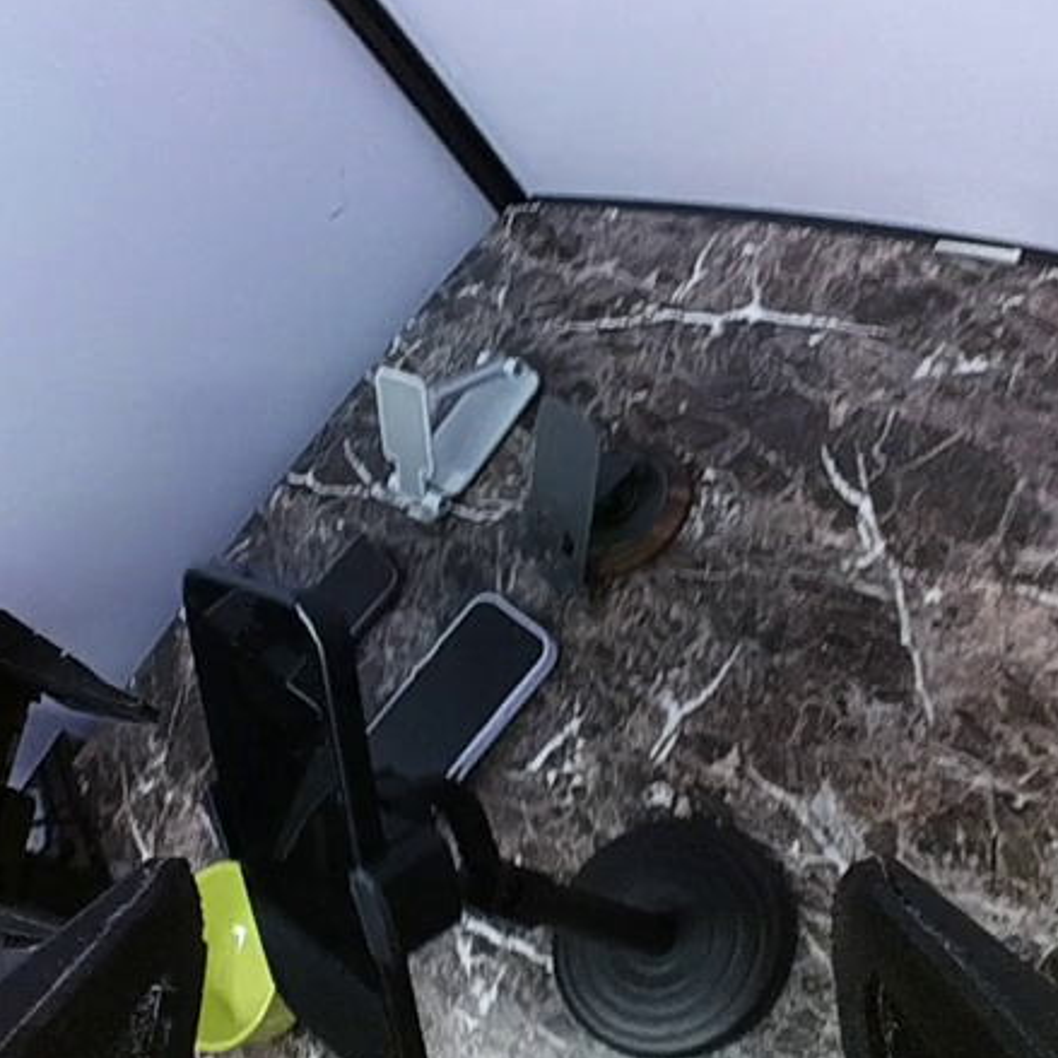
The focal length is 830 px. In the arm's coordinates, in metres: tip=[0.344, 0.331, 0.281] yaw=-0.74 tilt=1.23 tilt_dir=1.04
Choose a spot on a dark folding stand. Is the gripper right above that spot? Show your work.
Dark folding stand: at (673, 926)
Where the gripper would land: (865, 1008)
Gap right in the picture ≈ -0.074 m
Gap up in the picture ≈ 0.048 m
Picture right, in the arm's axes = (cos(yaw), sin(yaw)) = (cos(-0.74), sin(-0.74)) = (0.738, -0.674)
Picture up, in the arm's axes = (-sin(yaw), cos(yaw)) = (0.674, 0.738)
Move = gap right × picture right + gap up × picture up = -0.074 × (0.738, -0.674) + 0.048 × (0.674, 0.738) = (-0.022, 0.085) m
Goal = tip + move = (0.344, 0.331) + (-0.022, 0.085) = (0.322, 0.416) m
Length of the move = √((-0.022)² + 0.085²) = 0.088 m
Lined up (within 0.02 m)? 0.088 ≥ 0.02, so no
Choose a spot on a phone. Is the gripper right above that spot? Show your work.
Phone: at (485, 666)
Where the gripper would land: (865, 1008)
Gap right in the picture ≈ -0.176 m
Gap up in the picture ≈ 0.213 m
Picture right, in the arm's axes = (cos(yaw), sin(yaw)) = (cos(-0.74), sin(-0.74)) = (0.738, -0.674)
Picture up, in the arm's axes = (-sin(yaw), cos(yaw)) = (0.674, 0.738)
Move = gap right × picture right + gap up × picture up = -0.176 × (0.738, -0.674) + 0.213 × (0.674, 0.738) = (0.014, 0.276) m
Goal = tip + move = (0.344, 0.331) + (0.014, 0.276) = (0.358, 0.607) m
Length of the move = √(0.014² + 0.276²) = 0.276 m
Lined up (within 0.02 m)? 0.276 ≥ 0.02, so no
